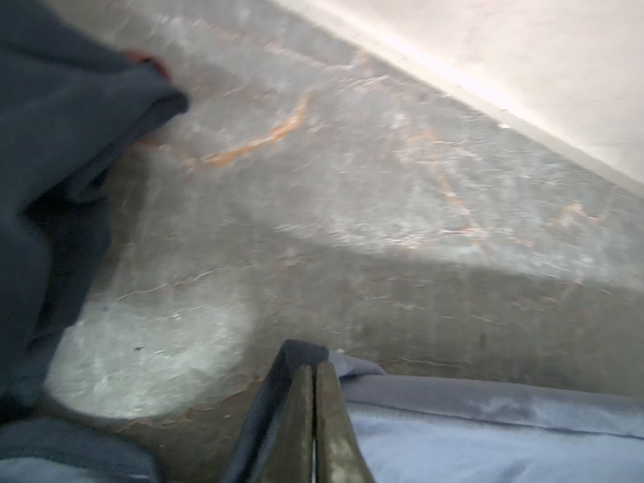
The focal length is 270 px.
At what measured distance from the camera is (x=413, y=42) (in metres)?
0.208

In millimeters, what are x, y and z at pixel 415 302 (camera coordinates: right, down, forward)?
(63, 38, 184)

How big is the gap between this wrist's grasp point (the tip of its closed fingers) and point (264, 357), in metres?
0.059

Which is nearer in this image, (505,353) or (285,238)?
(285,238)

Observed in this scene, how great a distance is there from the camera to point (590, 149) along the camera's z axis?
0.279 meters

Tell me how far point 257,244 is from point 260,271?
14 mm

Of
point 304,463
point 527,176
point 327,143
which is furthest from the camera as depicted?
point 527,176

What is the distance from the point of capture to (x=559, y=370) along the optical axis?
22.4 centimetres

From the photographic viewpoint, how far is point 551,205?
0.246m

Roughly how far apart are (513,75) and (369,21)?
0.130 meters

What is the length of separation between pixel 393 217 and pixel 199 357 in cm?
14.0

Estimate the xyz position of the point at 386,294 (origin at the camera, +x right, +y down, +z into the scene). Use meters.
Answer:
(0.041, 0.031, 0.177)

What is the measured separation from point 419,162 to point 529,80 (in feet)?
0.424

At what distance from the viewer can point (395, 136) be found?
195 millimetres

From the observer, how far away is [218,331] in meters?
0.140

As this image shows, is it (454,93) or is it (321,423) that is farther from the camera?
(454,93)

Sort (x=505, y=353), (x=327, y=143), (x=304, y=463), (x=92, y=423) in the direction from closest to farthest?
(x=304, y=463)
(x=92, y=423)
(x=327, y=143)
(x=505, y=353)

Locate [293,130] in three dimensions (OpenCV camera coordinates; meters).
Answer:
(-0.018, -0.065, 0.167)

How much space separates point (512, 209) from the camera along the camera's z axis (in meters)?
0.228

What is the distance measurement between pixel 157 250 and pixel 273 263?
59 millimetres

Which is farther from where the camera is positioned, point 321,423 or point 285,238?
point 285,238

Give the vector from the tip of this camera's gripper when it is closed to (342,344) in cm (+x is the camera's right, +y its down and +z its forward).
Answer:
(1.5, 0.9, 6.7)

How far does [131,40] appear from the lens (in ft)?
0.460

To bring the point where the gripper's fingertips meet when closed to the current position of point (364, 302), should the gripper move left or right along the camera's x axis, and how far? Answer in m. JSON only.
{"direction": "right", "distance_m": 0.029}

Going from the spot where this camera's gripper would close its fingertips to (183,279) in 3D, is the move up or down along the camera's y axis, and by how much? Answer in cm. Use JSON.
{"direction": "up", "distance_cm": 3.0}

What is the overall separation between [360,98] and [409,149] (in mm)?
49

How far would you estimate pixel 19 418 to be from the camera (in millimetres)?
108
